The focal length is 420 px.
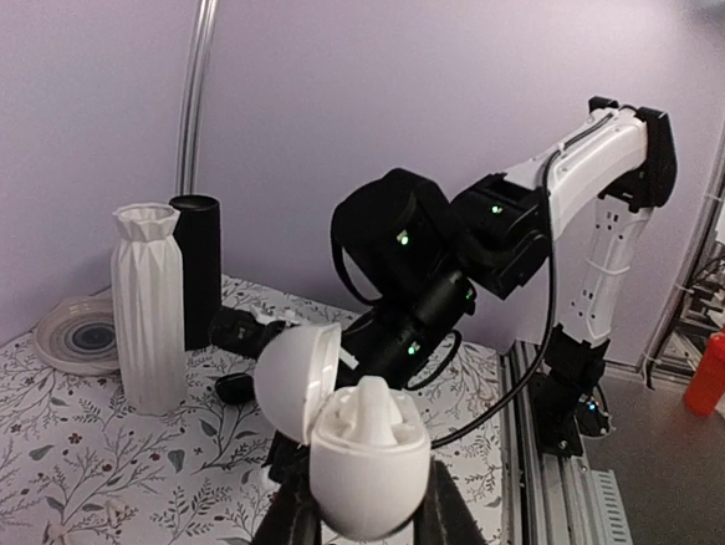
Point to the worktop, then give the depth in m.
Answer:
(46,468), 0.326 m

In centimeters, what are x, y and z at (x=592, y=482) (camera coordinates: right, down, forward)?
(29.6, 27.3, 44.8)

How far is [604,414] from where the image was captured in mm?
581

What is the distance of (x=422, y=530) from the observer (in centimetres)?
7.1

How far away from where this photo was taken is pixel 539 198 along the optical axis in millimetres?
303

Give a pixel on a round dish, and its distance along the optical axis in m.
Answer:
(83, 335), 0.533 m

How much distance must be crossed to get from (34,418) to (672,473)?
855mm

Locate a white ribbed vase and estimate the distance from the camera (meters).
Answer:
[147,301], 0.391 meters

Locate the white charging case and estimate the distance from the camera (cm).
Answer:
(367, 468), 6.8 cm

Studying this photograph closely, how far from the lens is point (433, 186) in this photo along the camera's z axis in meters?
0.259

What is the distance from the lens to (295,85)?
0.727 meters

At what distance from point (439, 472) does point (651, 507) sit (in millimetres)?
546

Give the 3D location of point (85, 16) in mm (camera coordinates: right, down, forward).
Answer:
(-416, -379, 459)

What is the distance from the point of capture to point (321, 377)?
0.289ft

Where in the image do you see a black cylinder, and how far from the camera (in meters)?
[198,264], 0.540 meters

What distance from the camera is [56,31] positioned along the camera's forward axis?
422 mm

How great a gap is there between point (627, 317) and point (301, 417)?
822 mm

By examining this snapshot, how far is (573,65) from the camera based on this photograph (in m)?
0.593

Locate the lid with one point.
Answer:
(296, 376)

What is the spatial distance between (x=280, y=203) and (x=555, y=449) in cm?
64.4

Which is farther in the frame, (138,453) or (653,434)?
(653,434)

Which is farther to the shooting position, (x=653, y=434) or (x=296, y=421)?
(x=653, y=434)

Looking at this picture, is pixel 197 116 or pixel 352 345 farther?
pixel 197 116
